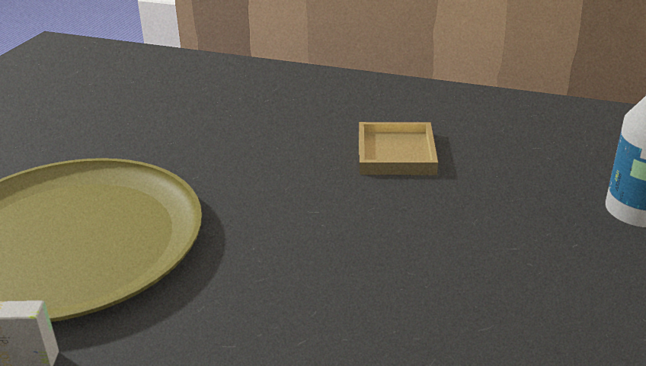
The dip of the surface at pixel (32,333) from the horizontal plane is 90 deg.
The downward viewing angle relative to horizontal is 32 deg.
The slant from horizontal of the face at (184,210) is 22 deg.
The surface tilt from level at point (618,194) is 90 deg.
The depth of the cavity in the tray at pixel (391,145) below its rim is 8 mm.
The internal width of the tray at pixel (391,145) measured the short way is 58 mm.
